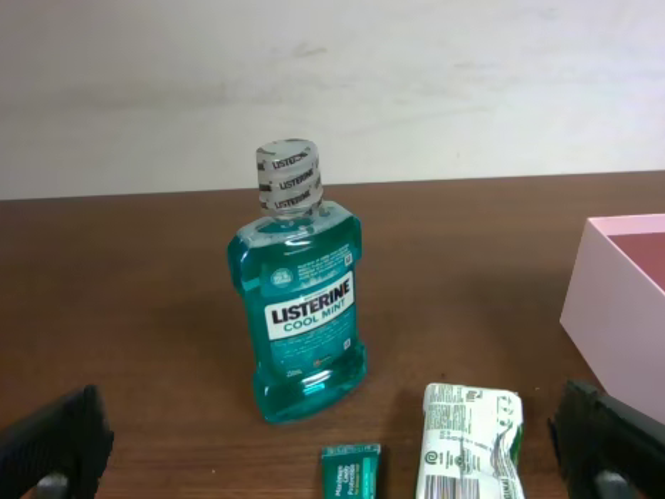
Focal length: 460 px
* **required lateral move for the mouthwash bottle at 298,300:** left
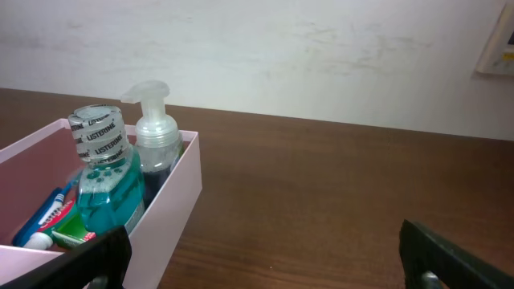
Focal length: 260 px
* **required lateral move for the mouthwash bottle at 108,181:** left
